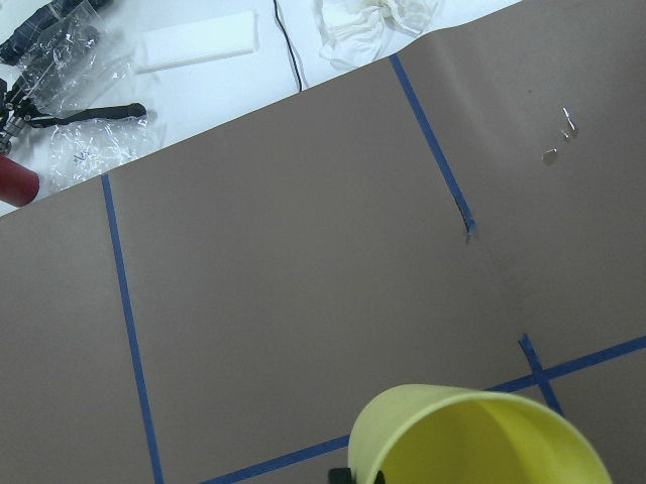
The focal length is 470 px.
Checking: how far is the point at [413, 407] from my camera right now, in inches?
~7.5 inches.
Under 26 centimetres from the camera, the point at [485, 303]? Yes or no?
No.
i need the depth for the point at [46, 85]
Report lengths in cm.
~77.2 centimetres.
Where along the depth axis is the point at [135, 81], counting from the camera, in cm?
~77.8 centimetres.
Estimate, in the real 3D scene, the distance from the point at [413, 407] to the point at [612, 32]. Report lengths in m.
~0.533 metres.
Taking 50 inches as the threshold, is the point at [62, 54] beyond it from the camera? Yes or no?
No.
